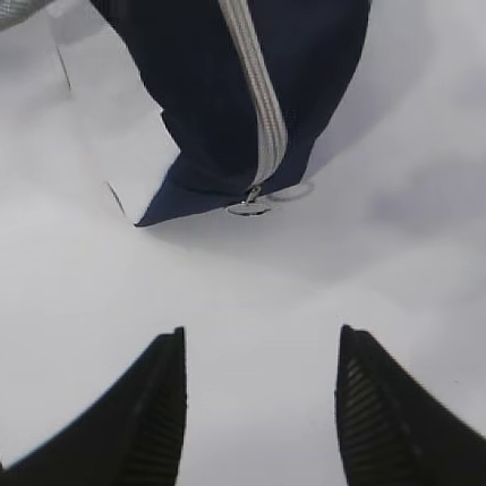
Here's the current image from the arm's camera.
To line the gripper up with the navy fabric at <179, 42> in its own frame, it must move 5.7 cm up.
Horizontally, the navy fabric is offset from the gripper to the left.
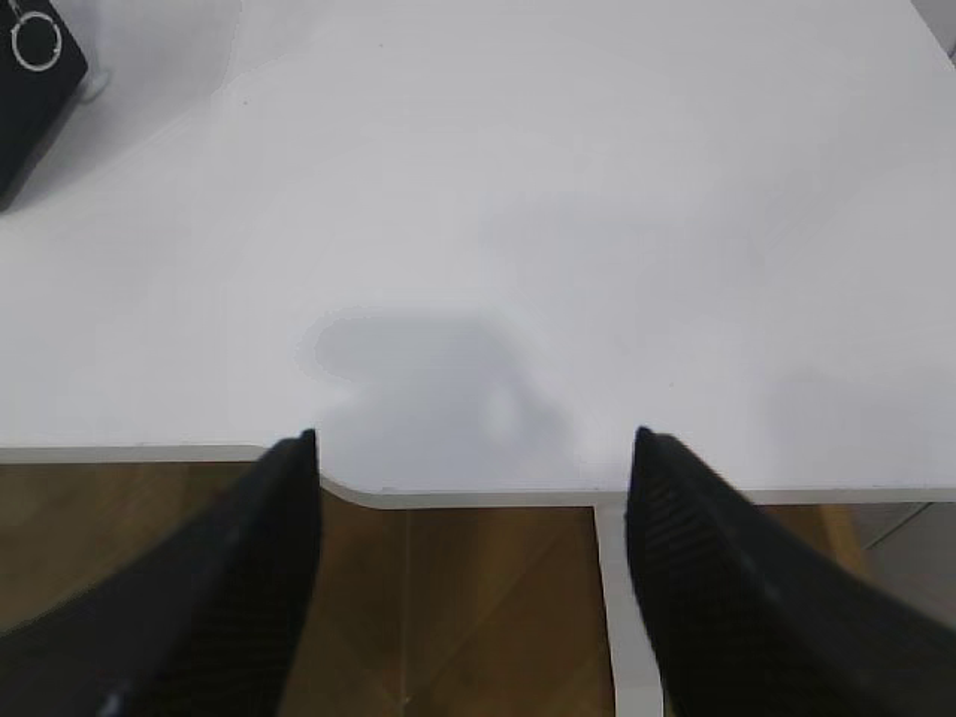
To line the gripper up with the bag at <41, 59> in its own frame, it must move 4.1 cm up.
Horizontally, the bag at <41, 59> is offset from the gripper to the left.
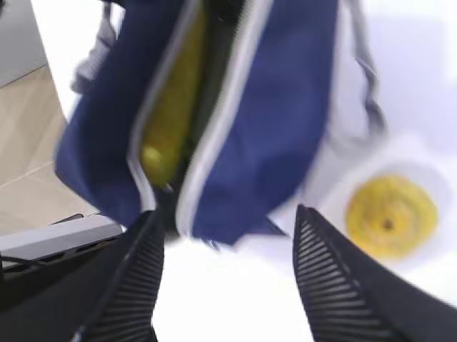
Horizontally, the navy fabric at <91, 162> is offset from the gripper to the left.
